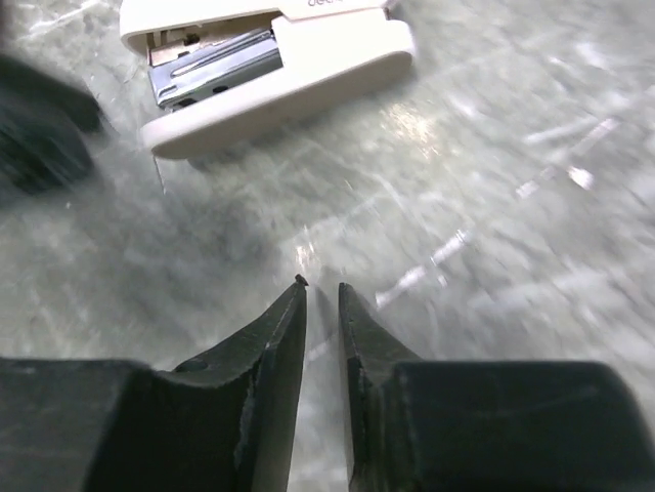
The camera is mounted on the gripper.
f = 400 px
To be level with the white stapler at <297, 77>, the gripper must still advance 4.7 cm.
